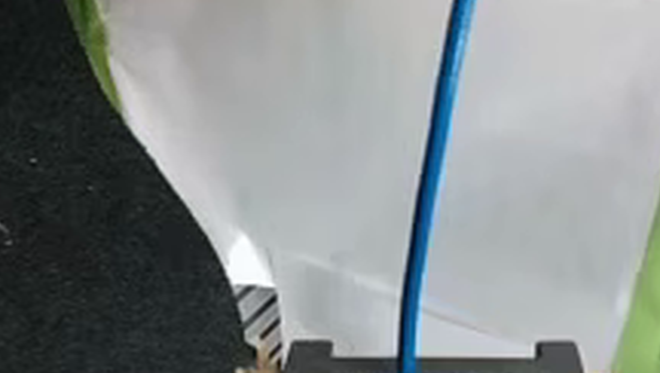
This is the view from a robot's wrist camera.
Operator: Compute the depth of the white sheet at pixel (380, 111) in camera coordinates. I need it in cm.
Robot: 55.1 cm
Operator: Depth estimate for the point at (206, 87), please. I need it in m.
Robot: 0.617 m
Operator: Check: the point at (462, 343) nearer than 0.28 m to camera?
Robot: No
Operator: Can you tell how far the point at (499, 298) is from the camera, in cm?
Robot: 56.5 cm
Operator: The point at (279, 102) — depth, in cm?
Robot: 59.2 cm
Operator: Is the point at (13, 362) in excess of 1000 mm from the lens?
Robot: No
